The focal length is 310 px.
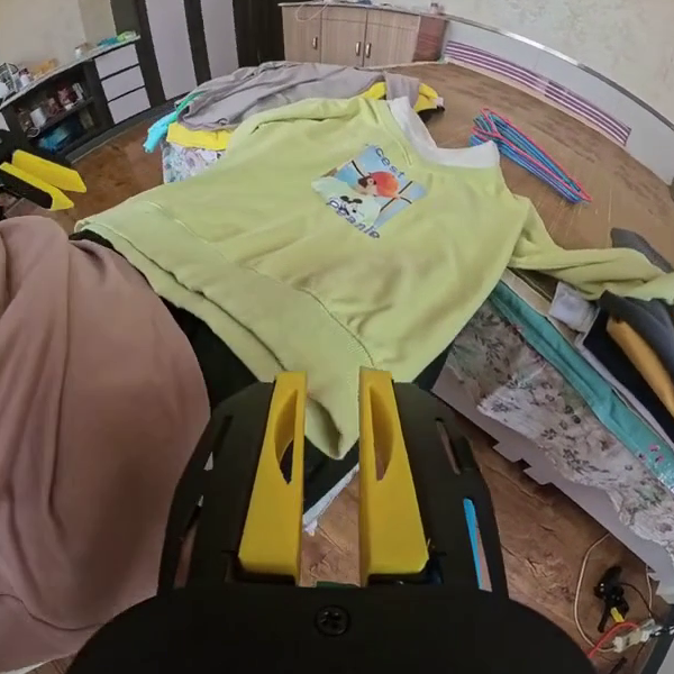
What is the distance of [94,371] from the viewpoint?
15.6cm

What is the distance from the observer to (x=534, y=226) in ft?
1.718

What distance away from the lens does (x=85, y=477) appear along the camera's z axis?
0.123 metres

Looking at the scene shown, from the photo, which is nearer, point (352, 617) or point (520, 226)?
point (352, 617)

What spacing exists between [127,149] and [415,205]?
2.722 m

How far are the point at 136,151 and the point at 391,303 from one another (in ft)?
9.016

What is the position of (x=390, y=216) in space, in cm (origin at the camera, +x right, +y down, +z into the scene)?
(8.8, -20.2, 50.3)

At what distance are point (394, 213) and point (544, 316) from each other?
0.299 m

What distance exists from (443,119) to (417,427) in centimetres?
114.3

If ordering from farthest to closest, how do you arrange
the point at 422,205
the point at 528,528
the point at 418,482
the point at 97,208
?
the point at 97,208 > the point at 528,528 > the point at 422,205 > the point at 418,482

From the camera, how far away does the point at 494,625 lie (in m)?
0.036

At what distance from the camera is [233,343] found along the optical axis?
0.244 metres

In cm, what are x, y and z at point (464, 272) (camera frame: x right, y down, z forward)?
(17.6, -9.2, 41.4)

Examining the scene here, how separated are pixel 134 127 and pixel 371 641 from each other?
364.7 cm

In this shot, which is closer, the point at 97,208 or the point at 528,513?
the point at 528,513

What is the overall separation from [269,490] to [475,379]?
673 millimetres

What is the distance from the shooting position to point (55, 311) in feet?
0.488

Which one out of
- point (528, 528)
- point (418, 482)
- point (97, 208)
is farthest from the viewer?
point (97, 208)

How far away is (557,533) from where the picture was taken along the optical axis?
29.56 inches

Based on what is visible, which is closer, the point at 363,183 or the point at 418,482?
the point at 418,482

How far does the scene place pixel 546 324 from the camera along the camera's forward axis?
1.478 ft

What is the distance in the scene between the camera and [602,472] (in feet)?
1.601

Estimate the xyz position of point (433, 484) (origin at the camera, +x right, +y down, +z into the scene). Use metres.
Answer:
(0.024, 0.036, 0.070)
